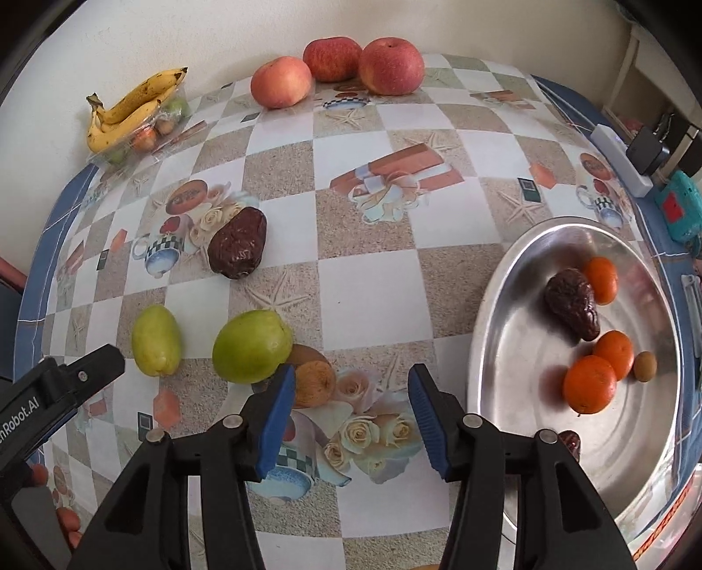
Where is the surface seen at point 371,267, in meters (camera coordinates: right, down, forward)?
(0.014, -0.022, 0.169)

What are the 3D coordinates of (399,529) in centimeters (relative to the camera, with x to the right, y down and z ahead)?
(2.9, 13.4, 11.4)

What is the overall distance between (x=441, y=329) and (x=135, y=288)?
0.251 m

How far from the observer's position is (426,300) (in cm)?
15.9

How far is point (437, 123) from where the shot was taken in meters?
0.202

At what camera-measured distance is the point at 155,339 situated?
0.441ft

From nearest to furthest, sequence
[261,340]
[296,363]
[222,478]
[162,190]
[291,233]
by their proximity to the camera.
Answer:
[222,478], [261,340], [296,363], [291,233], [162,190]

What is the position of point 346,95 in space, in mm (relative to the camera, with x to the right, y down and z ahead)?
(-3, -234, 241)

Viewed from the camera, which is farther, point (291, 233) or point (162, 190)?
point (162, 190)

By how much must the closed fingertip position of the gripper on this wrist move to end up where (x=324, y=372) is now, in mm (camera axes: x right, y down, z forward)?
(-15, 1, 9)

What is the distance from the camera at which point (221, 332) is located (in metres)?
0.133

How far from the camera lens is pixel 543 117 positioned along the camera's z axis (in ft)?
0.712

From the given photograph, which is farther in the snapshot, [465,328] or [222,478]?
[465,328]

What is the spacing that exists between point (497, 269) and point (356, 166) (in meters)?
0.132

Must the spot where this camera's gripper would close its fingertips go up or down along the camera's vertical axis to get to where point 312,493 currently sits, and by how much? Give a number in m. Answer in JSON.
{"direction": "down", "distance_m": 0.076}

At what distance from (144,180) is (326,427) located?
13.27 inches

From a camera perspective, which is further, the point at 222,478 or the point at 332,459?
the point at 332,459

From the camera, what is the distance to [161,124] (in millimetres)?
247

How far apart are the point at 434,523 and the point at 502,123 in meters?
0.341

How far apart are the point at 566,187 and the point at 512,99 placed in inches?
6.81

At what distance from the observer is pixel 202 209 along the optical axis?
7.93 inches

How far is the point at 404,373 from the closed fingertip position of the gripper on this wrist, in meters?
0.035

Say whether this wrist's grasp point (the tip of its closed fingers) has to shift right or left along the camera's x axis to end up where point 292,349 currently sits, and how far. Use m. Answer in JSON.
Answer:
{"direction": "left", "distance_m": 0.035}

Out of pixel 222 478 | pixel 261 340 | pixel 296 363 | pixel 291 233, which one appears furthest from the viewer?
pixel 291 233

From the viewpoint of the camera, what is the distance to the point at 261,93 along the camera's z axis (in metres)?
0.216

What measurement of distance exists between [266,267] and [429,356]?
0.120 m

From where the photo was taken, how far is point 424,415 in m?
0.092
